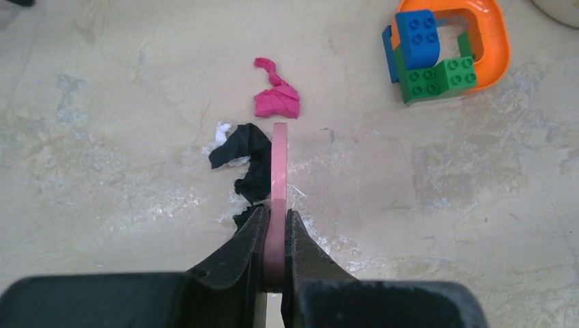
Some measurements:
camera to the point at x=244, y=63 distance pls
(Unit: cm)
34.2 cm from the camera.
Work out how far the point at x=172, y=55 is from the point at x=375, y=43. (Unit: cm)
About 24.2 cm, straight-line.
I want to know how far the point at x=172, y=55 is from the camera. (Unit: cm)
It's about 33.6 cm away.
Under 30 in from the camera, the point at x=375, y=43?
Yes.
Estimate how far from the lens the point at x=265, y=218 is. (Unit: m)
Close to 0.125 m.
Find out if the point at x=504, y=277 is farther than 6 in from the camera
Yes.
